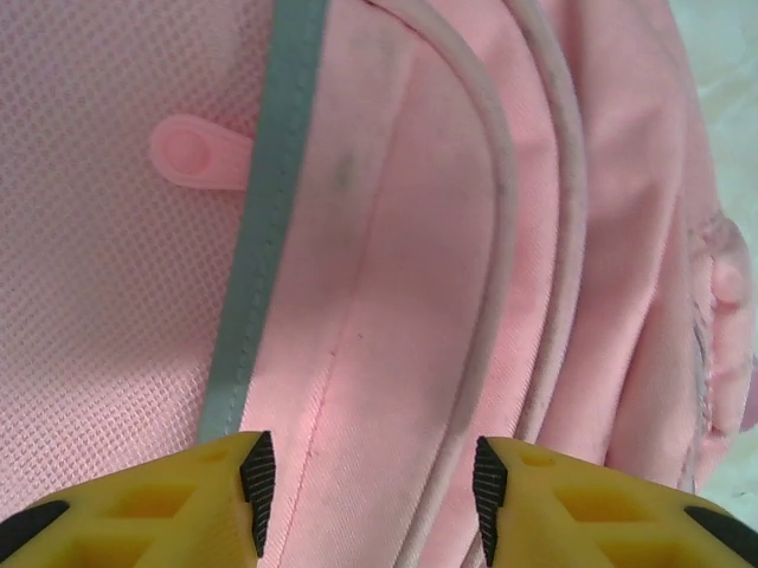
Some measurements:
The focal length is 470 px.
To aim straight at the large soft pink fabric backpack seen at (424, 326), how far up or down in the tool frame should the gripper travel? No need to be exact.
Up 0.02m
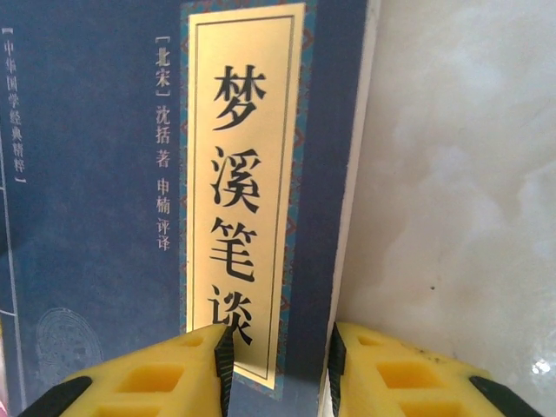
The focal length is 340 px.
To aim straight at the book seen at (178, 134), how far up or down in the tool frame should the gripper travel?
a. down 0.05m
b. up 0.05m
b. up 0.05m
